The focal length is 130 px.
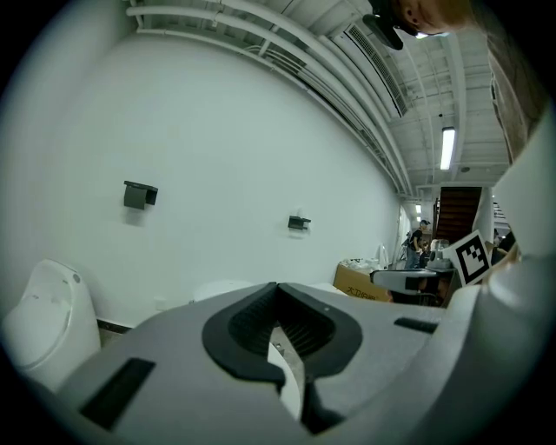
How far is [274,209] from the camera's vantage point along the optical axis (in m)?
1.033

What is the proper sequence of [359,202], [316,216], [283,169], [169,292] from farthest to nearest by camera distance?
[359,202] → [316,216] → [283,169] → [169,292]

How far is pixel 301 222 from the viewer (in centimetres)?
112.8

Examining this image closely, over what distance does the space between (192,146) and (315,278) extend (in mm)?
1620

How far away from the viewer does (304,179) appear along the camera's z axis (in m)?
1.182

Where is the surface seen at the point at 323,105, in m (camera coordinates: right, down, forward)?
(0.553, -1.369, 1.233)

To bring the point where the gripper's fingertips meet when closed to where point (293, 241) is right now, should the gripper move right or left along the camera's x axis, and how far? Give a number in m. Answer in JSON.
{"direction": "right", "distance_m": 0.131}

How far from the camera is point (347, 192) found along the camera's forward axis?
157.7cm

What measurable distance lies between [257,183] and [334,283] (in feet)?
4.955

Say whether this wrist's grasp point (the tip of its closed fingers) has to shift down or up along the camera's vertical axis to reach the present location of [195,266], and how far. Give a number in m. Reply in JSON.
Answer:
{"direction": "down", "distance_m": 0.256}

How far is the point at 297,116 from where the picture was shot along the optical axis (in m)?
1.112

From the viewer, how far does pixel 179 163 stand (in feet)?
2.204

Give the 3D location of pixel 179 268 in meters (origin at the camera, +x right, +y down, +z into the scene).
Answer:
(-0.631, 0.314, 0.702)

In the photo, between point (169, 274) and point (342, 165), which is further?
point (342, 165)

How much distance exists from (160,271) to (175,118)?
1009mm

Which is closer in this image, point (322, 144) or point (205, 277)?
point (205, 277)

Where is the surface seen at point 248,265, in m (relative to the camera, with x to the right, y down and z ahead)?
(-0.222, 0.347, 0.944)

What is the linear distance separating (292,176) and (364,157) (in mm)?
1681

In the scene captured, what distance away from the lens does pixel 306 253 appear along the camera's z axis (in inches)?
48.85

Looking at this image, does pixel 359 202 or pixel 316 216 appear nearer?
pixel 316 216

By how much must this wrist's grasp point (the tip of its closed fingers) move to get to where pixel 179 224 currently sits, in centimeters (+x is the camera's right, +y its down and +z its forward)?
(-61.4, -2.1, 59.1)

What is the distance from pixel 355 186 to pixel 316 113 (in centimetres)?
109.9

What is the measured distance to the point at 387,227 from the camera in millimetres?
2624

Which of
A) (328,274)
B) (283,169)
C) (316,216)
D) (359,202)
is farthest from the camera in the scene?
(359,202)

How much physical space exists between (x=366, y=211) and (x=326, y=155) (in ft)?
3.988

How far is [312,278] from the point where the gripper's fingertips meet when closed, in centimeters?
138.3

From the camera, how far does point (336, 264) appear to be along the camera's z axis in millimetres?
1527
